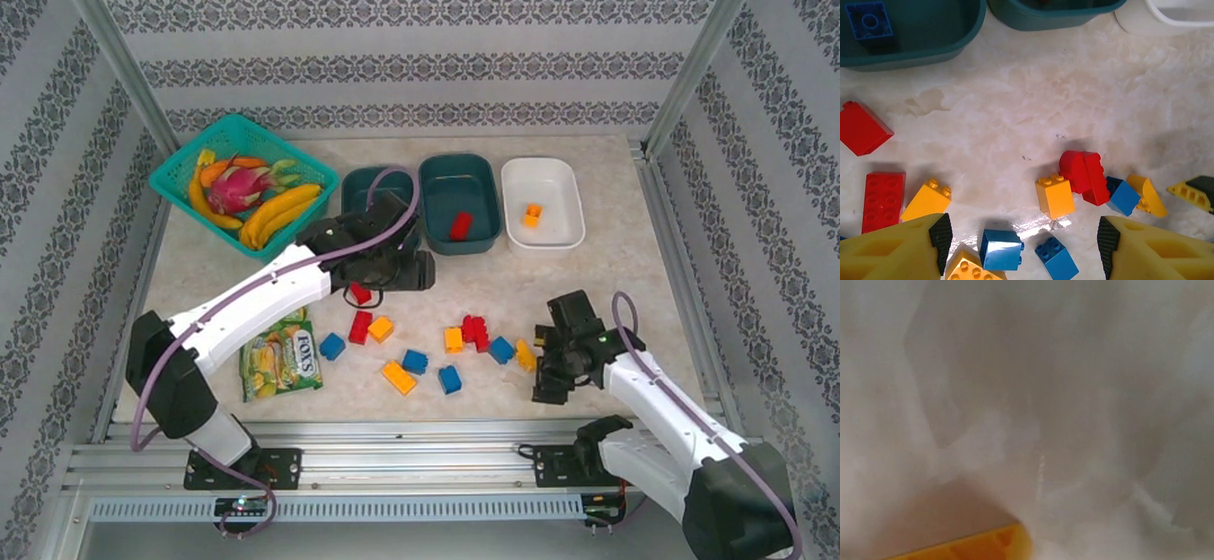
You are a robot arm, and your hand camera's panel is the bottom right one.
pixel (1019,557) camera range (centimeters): 10.1
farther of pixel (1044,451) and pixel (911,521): pixel (911,521)
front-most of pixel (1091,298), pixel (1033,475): pixel (1091,298)
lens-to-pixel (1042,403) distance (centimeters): 8.6
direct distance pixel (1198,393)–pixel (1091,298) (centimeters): 2.5
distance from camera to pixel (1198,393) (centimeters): 7.9
